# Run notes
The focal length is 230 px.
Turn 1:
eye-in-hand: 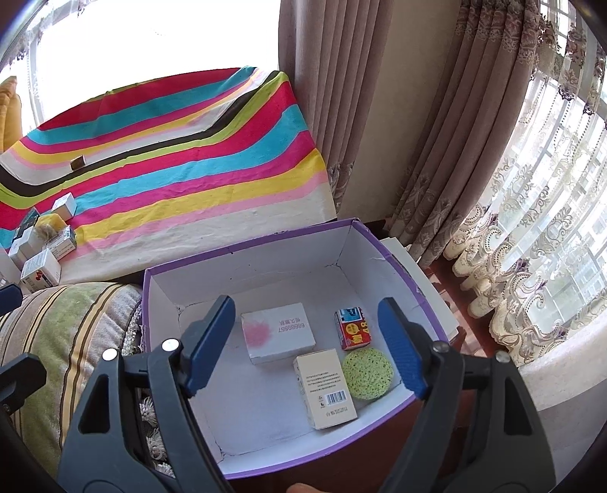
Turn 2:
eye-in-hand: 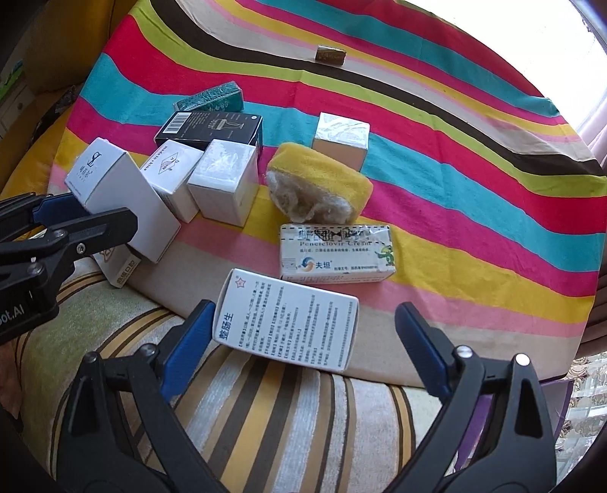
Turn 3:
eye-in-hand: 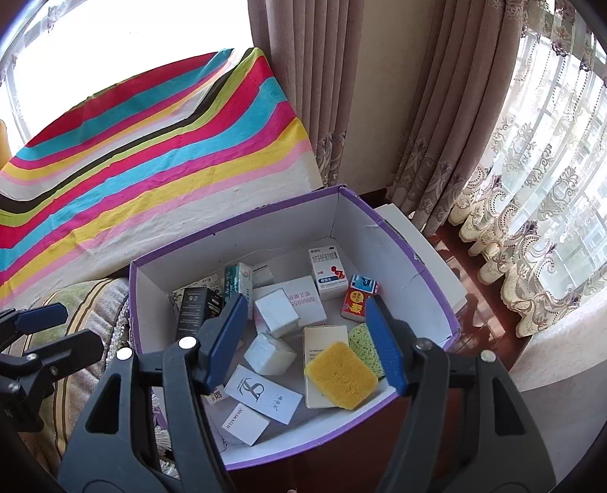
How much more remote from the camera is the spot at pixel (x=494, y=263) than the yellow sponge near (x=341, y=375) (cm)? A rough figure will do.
50 centimetres

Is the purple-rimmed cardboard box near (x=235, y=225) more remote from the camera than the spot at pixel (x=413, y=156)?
no

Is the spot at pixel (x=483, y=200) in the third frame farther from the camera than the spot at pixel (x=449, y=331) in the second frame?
yes

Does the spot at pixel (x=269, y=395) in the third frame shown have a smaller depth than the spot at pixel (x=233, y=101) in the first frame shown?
yes

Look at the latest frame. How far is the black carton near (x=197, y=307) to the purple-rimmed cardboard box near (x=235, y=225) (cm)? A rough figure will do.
11 centimetres

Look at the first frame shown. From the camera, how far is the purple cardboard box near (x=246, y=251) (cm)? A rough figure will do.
29 centimetres

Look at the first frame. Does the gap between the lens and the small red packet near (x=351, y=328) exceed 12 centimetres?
yes

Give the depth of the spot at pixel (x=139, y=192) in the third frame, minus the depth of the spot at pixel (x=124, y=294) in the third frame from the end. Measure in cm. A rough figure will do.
10 centimetres

